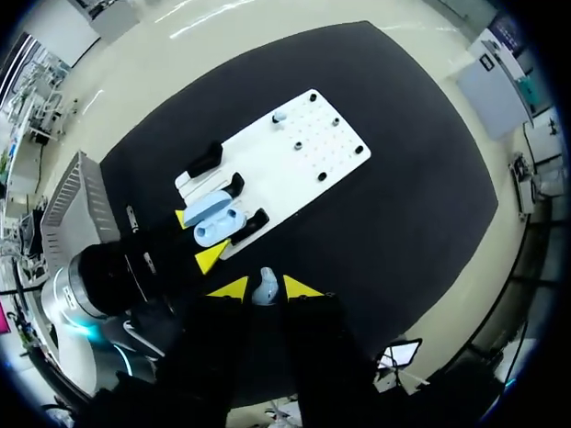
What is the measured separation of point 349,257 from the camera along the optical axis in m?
0.288

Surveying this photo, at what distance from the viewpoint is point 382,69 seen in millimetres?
311

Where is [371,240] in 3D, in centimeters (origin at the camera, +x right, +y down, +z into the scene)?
(13.9, 4.2, 29.0)

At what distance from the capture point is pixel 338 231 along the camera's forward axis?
290mm

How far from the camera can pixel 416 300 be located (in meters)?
0.284

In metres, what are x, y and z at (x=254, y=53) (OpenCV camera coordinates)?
(-0.061, -0.349, 0.312)

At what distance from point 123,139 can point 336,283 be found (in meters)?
0.520

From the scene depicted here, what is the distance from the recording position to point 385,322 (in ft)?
0.926

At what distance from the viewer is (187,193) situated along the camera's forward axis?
0.283 m

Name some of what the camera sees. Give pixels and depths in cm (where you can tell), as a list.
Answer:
- case [211,218]: 16.3 cm
- small pale earbud [266,288]

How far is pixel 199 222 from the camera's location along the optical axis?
0.162m

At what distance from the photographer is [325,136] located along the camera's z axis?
292mm

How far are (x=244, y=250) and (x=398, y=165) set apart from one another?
299mm

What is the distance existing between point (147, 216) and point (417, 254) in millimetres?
494

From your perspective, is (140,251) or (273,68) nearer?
(140,251)

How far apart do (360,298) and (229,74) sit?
48.3 cm

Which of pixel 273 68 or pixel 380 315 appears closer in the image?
pixel 380 315

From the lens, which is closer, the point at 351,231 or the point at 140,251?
the point at 140,251
